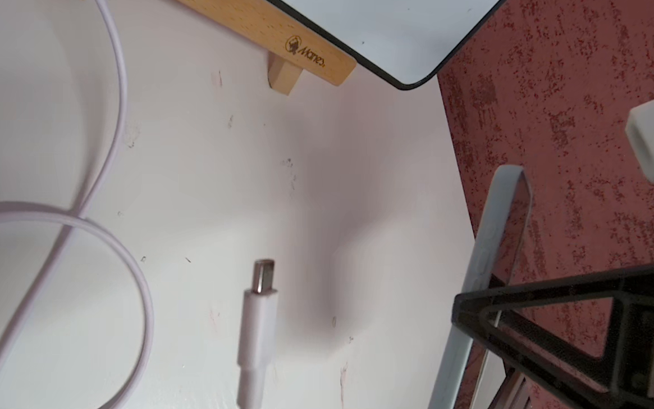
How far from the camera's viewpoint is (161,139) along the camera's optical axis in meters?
0.211

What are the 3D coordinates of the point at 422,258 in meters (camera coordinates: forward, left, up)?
(0.444, -0.100, -0.058)

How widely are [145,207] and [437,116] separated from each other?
17.08 inches

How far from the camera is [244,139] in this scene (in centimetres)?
26.4

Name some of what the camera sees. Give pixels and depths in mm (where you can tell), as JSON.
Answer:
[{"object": "plug", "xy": [258, 313], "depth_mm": 79}, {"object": "white cable", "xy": [118, 139]}]

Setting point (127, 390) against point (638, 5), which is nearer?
point (127, 390)

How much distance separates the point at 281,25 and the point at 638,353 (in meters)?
0.214

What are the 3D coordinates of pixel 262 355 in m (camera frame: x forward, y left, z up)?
(0.080, 0.014, -0.031)

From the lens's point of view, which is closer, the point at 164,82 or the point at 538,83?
the point at 164,82

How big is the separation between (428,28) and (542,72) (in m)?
0.326

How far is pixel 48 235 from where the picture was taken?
152 mm

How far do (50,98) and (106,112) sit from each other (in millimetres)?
28

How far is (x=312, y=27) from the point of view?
0.258 meters

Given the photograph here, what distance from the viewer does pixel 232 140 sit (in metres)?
0.255

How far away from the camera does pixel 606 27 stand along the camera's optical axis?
53.5 cm

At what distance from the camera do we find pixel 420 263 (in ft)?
1.443

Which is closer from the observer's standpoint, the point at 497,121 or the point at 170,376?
the point at 170,376

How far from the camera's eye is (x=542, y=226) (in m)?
0.594
